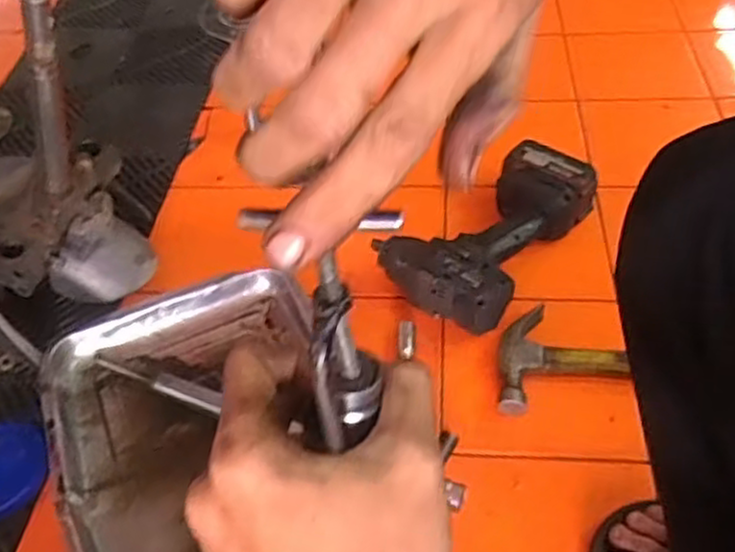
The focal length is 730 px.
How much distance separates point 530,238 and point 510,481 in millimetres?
289

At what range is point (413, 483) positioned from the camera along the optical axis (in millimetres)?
267

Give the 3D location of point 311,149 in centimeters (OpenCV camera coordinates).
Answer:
(-1.5, -3.4, 19.2)

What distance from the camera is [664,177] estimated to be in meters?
0.380

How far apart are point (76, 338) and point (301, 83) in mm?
712

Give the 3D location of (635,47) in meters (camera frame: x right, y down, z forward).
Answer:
(0.479, -0.411, 1.289)

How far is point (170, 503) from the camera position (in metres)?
0.719

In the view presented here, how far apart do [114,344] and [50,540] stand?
210 millimetres

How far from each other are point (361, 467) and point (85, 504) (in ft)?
1.713

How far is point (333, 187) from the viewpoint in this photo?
7.64 inches

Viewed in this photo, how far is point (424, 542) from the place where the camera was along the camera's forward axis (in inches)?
10.30

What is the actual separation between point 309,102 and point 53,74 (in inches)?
22.25

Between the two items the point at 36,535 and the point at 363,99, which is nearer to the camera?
the point at 363,99

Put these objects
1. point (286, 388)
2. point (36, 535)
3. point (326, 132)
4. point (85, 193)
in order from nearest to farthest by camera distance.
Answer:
point (326, 132), point (286, 388), point (36, 535), point (85, 193)

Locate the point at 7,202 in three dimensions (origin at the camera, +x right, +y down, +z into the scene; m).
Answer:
(-0.396, -0.082, 0.793)

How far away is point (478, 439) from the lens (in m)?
0.755

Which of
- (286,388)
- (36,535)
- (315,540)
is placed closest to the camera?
(315,540)

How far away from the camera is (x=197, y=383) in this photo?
2.626 feet

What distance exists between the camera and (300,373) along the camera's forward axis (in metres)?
0.309

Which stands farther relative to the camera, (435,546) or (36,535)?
(36,535)

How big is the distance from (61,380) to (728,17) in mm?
1369

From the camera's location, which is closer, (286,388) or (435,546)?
(435,546)

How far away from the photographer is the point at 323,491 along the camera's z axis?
0.850 feet
